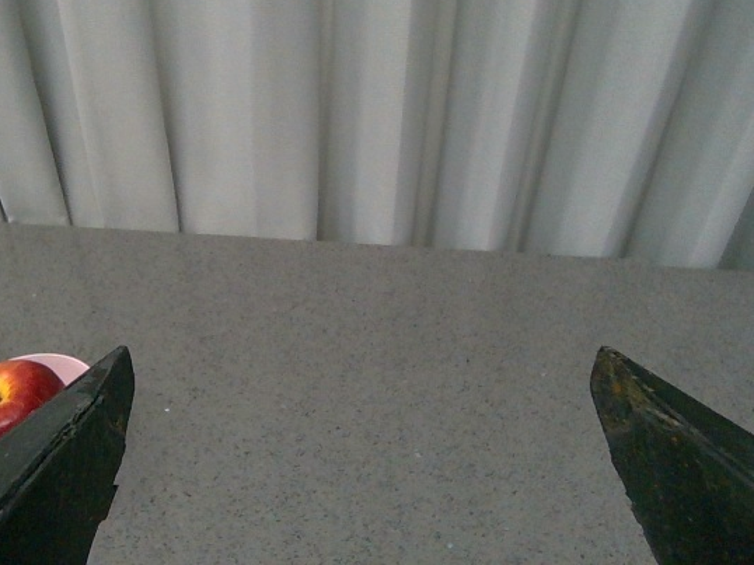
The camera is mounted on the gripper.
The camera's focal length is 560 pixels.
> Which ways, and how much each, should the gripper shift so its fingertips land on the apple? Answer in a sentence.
The TCP reaches the apple after a tool-frame translation of 20.6 centimetres to the left, 19.9 centimetres down and 18.6 centimetres forward.
